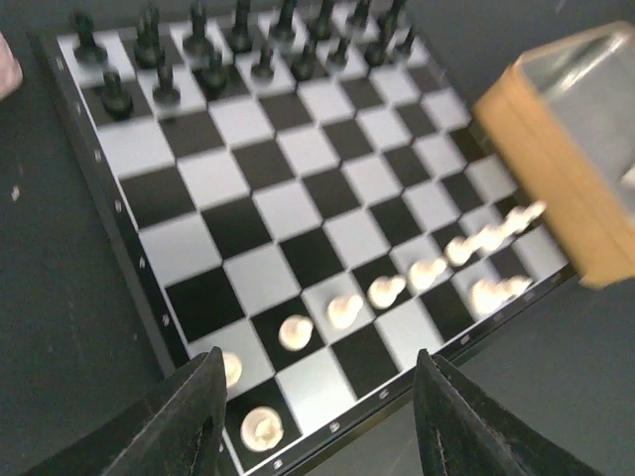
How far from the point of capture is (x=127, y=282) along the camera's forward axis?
18.8 cm

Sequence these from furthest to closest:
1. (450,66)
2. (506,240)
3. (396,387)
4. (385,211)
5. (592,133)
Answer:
(592,133) > (450,66) > (506,240) > (385,211) > (396,387)

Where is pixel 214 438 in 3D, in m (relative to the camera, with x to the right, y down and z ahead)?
(-0.023, 0.044, 0.086)

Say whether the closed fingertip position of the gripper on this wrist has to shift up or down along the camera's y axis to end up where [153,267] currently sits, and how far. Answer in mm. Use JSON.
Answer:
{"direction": "up", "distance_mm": 20}

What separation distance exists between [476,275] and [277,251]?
131 mm

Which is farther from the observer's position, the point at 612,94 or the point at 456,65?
the point at 612,94

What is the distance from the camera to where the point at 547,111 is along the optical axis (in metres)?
0.270

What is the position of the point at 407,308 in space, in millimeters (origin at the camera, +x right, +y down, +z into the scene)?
(51, 40, 226)

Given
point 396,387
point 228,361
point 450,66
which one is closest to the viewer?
point 228,361

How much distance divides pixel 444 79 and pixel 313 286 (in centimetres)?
21.2

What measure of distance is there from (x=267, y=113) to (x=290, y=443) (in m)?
0.189

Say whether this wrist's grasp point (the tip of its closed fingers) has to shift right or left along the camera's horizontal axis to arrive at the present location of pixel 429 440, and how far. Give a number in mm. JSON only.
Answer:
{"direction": "right", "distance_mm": 23}

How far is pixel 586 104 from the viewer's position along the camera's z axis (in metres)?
0.387

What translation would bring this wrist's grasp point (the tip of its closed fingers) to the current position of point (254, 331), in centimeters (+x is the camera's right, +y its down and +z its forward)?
(-3.3, 1.3, 10.0)

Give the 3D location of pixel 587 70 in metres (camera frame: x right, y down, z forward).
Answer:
(0.272, -0.172, 0.389)

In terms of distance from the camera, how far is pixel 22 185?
0.664 ft

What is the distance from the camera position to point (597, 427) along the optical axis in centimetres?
25.6

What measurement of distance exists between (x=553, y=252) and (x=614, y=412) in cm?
11.6

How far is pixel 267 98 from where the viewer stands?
0.825 feet

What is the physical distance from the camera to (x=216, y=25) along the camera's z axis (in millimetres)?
261

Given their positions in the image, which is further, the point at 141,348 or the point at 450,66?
the point at 450,66

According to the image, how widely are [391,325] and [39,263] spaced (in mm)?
186

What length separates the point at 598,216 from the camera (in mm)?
267

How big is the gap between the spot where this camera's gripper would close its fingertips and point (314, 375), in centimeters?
10.7

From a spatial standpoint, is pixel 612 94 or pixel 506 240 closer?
pixel 506 240

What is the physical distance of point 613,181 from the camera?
1.161ft

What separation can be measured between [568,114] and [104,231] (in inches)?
16.13
